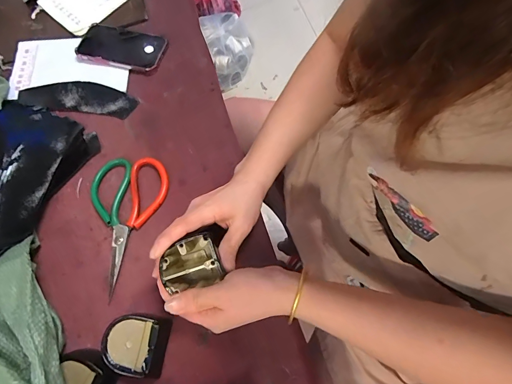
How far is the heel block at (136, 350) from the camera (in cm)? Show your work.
Edges: (101, 346), (167, 346)
True span parallel to the image plane ≈ 7.3 cm
Span in the image = 167 − 101 = 66 px
Focal length ≈ 320 px
Distance from the camera = focal length × true span ÷ span in the image = 320 × 7.3 ÷ 66 = 35.4 cm
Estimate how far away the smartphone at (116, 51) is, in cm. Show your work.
Edges: (81, 38), (162, 56)
True span parallel to the image plane ≈ 14.1 cm
Span in the image = √((162 − 81)² + (56 − 38)²) = 83 px
Distance from the camera = focal length × true span ÷ span in the image = 320 × 14.1 ÷ 83 = 54.4 cm
